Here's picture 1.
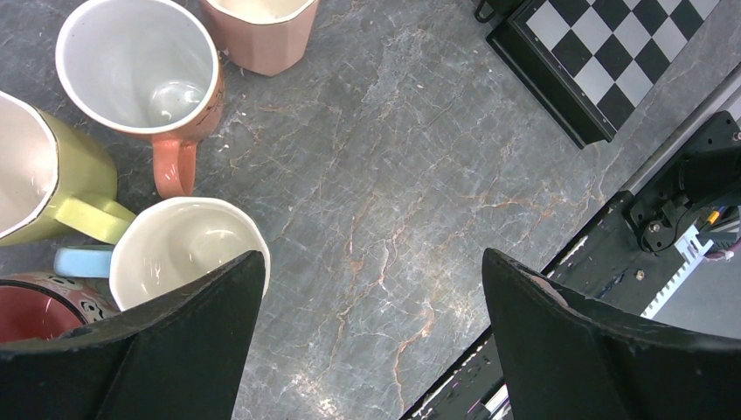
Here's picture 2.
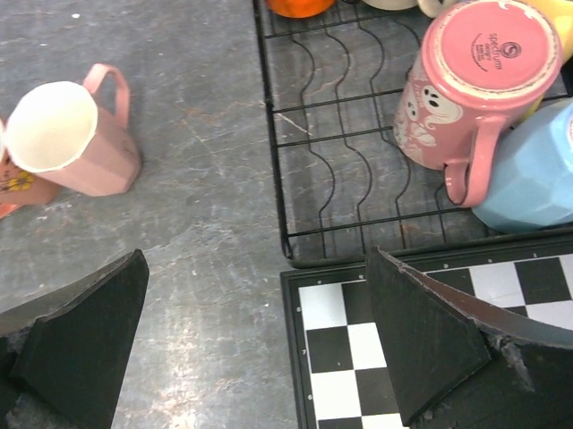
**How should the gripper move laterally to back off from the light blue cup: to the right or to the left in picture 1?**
Right

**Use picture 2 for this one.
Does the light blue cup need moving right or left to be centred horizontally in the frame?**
Left

